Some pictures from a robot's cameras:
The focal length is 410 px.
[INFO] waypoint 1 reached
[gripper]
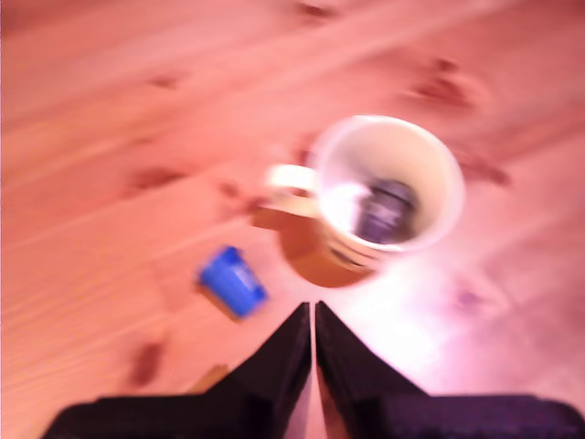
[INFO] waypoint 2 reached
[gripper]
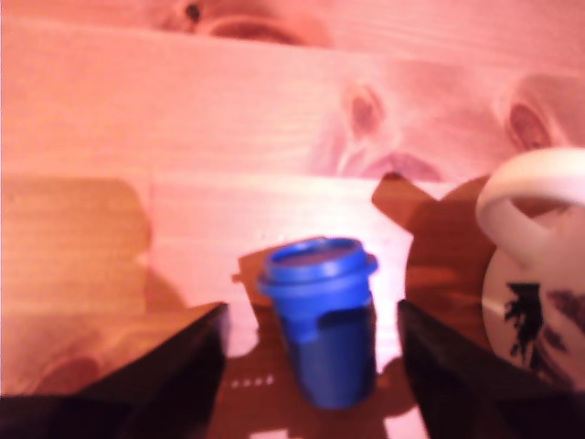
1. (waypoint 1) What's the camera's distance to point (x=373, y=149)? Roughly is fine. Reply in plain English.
271 millimeters or so.
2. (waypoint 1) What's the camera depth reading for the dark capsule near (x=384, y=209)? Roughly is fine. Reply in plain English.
The dark capsule near (x=384, y=209) sits about 275 millimeters away.
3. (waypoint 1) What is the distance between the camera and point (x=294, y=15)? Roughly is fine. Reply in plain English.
Maybe 379 millimeters.
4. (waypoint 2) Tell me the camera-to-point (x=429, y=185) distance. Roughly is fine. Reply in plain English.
About 154 millimeters from the camera.
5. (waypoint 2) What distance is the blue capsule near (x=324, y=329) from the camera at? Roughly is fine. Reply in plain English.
Looks like 112 millimeters.
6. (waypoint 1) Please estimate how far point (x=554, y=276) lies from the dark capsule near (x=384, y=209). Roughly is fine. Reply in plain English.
Just about 138 millimeters.
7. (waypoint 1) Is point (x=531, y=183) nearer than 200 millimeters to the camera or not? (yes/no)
No.
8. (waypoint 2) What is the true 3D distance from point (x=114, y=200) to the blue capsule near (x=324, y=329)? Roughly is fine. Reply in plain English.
Close to 78 millimeters.
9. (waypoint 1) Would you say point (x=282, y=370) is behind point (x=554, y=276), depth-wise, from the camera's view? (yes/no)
No.
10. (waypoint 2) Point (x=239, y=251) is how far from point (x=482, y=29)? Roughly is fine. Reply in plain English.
It comes to 130 millimeters.
